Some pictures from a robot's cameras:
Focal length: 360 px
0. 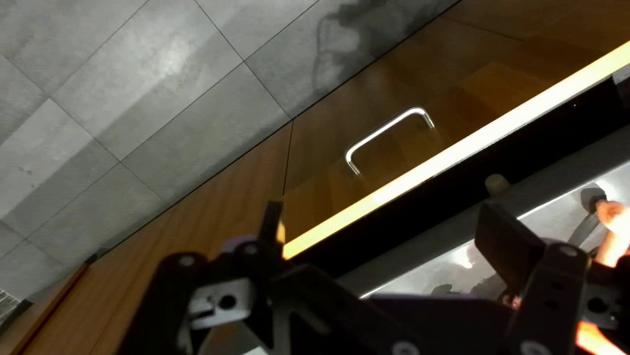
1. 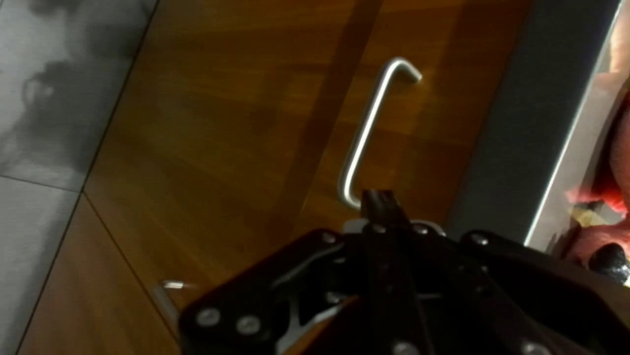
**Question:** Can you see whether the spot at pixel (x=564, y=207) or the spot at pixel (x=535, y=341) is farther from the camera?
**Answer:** The spot at pixel (x=564, y=207)

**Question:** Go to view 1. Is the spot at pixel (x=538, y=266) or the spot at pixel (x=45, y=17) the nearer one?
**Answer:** The spot at pixel (x=538, y=266)

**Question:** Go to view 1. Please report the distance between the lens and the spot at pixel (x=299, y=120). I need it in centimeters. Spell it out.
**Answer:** Thirty-five centimetres

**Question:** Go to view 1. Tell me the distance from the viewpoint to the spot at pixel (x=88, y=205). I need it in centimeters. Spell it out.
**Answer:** Seventy-four centimetres

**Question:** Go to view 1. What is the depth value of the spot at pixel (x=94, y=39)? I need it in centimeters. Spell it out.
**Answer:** Seventy-eight centimetres

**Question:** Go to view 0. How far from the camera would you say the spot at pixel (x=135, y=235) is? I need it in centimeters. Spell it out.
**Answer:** One hundred thirty-one centimetres

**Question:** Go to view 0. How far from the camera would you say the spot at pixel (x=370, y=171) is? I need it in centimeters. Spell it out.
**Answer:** Forty centimetres

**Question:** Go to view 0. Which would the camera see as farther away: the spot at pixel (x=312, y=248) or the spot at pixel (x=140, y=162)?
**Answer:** The spot at pixel (x=140, y=162)

